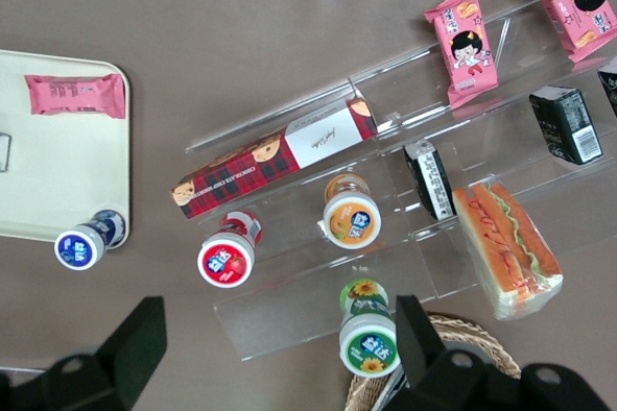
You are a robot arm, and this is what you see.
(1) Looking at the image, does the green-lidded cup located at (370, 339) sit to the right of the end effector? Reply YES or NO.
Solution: YES.
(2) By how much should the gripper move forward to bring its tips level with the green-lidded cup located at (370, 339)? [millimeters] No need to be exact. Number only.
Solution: 173
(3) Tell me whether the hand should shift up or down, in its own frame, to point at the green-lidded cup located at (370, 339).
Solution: down
